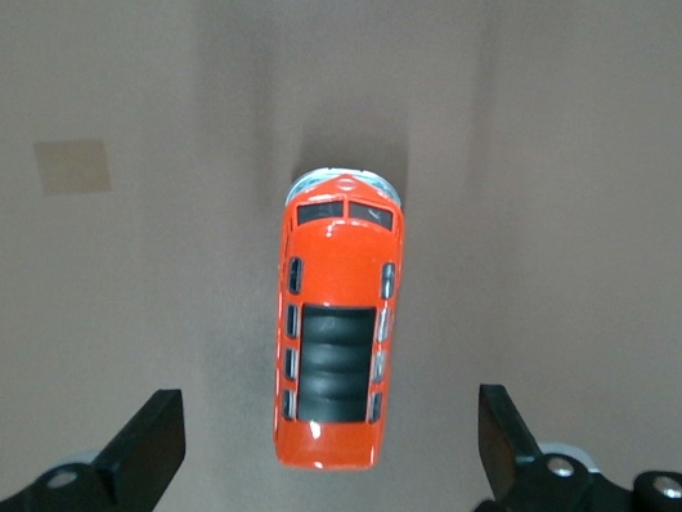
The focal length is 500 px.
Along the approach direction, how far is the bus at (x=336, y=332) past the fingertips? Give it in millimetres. Looks like 22 millimetres.
